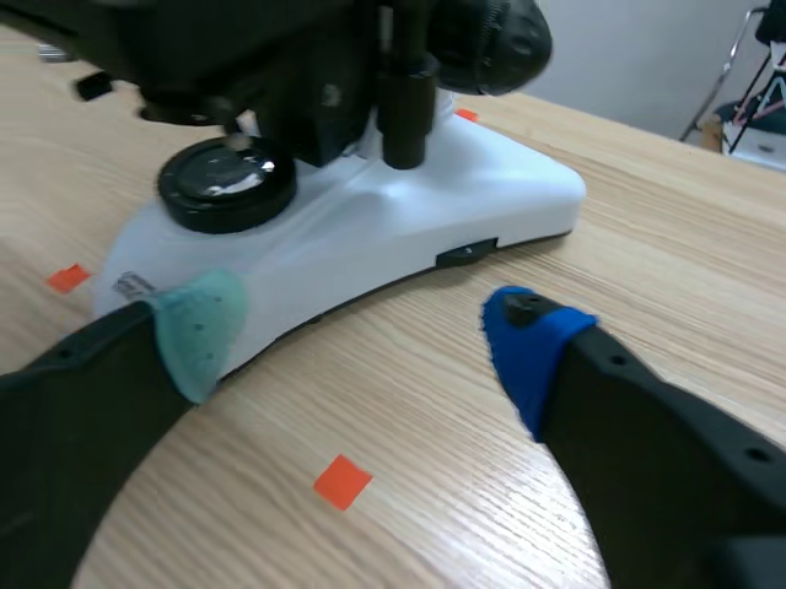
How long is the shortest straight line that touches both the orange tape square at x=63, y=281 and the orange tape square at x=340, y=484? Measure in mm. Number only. 198
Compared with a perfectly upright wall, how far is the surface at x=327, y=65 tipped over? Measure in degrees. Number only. 10
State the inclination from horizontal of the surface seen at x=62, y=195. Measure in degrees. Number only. 0
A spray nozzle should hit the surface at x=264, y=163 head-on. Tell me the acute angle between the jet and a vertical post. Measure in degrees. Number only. 7
